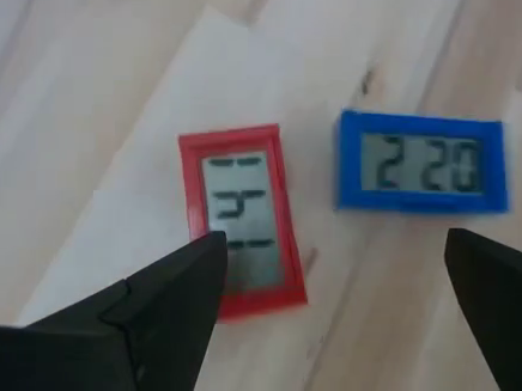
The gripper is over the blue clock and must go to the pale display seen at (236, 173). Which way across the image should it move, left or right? left
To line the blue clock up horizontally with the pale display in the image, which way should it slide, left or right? left
